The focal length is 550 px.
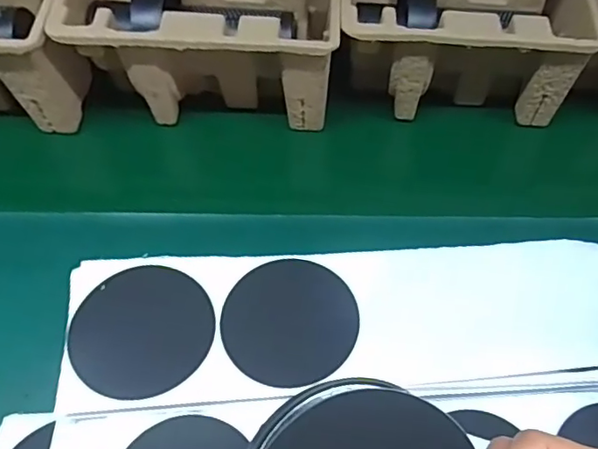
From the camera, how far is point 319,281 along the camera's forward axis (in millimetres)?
405

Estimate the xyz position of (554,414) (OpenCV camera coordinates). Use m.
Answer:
(0.178, 0.132, 0.353)

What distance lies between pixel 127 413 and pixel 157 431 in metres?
0.02

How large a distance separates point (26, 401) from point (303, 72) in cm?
33.0

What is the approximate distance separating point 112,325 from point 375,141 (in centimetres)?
33.5

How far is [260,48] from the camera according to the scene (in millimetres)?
462

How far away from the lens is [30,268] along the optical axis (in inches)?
18.64

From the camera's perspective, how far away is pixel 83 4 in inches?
20.31

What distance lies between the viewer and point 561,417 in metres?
0.35

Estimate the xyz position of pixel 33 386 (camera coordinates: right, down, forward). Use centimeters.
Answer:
(-18.8, 11.9, 41.9)

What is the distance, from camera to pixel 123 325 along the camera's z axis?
15.54 inches

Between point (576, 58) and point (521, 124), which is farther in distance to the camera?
point (521, 124)

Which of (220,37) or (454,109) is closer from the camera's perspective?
(220,37)

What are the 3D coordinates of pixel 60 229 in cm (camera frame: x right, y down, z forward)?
(-19.2, 0.7, 48.9)

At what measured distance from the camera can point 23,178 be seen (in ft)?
2.04

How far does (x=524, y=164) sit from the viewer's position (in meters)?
0.57

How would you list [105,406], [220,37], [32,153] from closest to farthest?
[105,406]
[220,37]
[32,153]

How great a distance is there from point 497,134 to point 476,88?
0.176 ft

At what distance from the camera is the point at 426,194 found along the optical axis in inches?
24.22

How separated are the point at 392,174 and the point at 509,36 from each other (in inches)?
7.85

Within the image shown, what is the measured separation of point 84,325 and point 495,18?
1.326ft

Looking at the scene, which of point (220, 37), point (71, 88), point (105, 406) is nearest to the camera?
point (105, 406)
